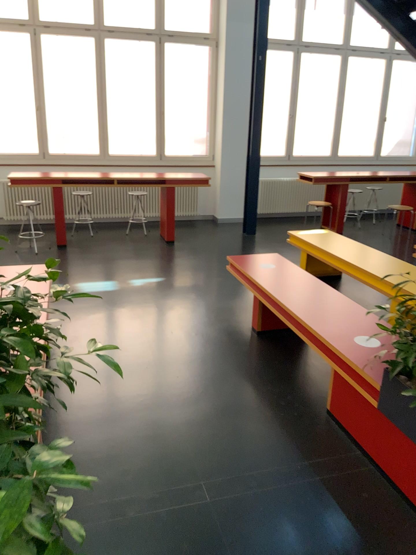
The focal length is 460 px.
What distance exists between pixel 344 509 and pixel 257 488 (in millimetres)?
383

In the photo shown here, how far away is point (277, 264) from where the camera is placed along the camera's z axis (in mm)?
3879

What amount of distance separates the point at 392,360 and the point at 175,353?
5.43 ft

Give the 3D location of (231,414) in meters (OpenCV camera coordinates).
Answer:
(0.14, 0.81, 2.65)

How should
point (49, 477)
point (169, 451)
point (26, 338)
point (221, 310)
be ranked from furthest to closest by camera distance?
point (221, 310), point (169, 451), point (26, 338), point (49, 477)

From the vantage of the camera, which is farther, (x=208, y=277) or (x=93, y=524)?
(x=208, y=277)

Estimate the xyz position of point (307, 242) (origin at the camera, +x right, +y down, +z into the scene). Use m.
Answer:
(1.03, -0.29, 4.77)

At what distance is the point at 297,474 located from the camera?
2.21 m

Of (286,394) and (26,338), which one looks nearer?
(26,338)

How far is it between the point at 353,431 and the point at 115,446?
4.04ft

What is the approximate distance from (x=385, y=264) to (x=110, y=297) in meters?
2.44

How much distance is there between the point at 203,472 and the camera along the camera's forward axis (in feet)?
7.21

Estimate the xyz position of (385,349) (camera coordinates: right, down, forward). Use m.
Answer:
(0.80, 0.35, 2.07)

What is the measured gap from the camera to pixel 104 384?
289 centimetres

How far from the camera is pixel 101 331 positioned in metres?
3.66

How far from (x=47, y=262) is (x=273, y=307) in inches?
75.6

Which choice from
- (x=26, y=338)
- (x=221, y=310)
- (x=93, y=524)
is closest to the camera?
(x=26, y=338)

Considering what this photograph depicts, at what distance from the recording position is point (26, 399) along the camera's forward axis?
1023mm

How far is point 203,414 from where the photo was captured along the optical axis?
264 centimetres

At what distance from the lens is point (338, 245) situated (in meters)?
4.70

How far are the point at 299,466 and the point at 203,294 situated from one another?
7.57ft

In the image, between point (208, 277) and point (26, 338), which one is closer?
point (26, 338)

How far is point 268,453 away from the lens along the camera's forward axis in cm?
235
